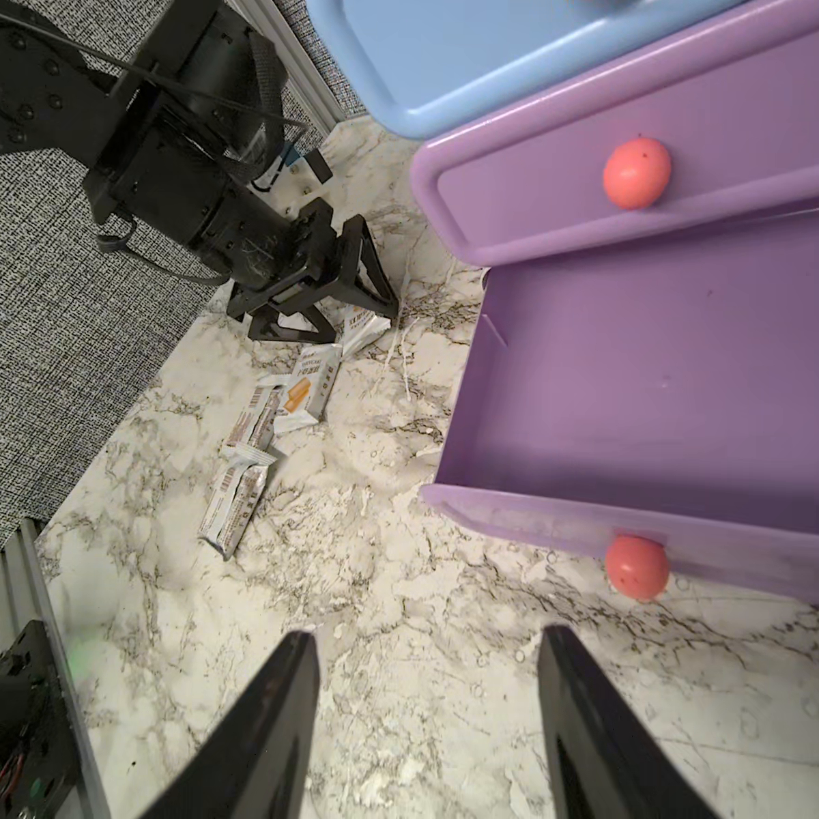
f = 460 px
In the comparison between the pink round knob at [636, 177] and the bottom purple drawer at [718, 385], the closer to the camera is the pink round knob.
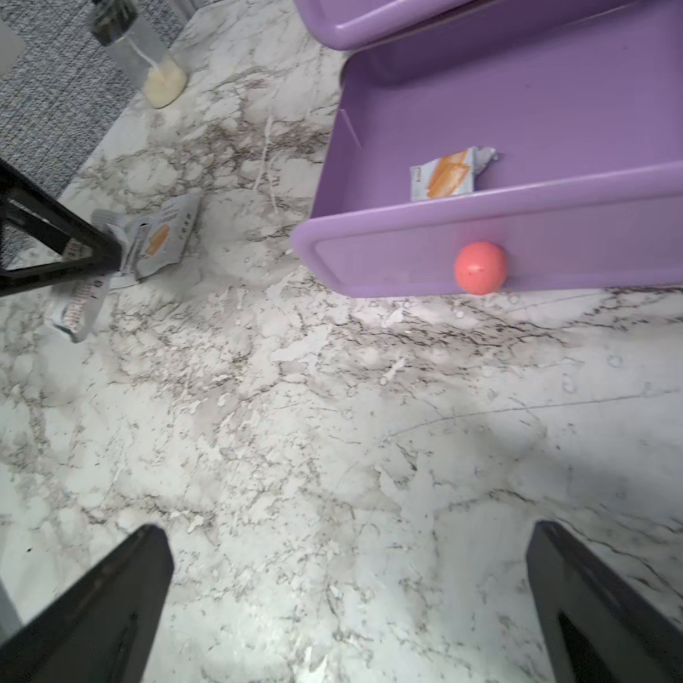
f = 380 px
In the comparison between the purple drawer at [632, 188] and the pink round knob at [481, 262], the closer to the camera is the purple drawer.
